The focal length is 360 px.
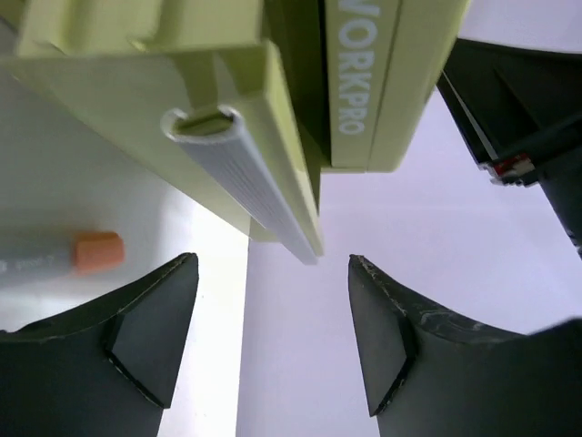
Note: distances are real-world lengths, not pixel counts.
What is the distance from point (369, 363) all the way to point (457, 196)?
2.000 feet

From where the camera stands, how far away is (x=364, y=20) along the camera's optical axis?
15.1 cm

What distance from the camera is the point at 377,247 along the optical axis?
24.92 inches

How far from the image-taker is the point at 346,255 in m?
0.64

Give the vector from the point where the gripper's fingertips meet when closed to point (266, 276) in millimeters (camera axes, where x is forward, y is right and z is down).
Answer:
(493, -26, 81)

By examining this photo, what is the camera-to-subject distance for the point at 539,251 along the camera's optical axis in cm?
59.6

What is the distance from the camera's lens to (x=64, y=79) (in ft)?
0.25

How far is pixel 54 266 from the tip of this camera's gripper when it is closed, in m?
0.11

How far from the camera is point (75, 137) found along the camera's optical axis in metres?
0.21

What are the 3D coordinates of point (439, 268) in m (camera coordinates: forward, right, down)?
(0.610, 0.267, 0.079)

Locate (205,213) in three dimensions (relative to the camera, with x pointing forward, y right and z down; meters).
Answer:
(0.415, -0.091, -0.010)

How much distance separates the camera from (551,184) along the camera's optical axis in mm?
212

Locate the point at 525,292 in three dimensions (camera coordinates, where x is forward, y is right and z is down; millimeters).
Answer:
(581, 397, 116)

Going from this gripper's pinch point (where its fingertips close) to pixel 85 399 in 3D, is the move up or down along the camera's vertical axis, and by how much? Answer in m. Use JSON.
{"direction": "down", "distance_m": 0.017}

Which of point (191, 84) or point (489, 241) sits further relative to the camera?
point (489, 241)

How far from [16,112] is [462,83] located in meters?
0.23

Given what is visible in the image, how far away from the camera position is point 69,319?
0.259ft

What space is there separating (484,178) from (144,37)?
699mm

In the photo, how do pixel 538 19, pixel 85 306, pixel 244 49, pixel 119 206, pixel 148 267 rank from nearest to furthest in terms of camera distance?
pixel 244 49, pixel 85 306, pixel 119 206, pixel 148 267, pixel 538 19

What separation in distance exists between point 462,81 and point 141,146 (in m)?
0.19

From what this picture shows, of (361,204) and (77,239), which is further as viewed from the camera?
(361,204)

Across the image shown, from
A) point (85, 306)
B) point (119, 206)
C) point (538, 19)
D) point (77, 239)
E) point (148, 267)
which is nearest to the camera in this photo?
point (85, 306)

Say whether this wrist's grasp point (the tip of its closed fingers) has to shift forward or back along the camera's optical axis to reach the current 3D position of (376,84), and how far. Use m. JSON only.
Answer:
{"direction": "forward", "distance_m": 0.044}

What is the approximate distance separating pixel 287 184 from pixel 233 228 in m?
0.43

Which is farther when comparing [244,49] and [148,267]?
[148,267]

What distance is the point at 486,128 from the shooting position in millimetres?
199

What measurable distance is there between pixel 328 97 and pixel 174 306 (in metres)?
0.15
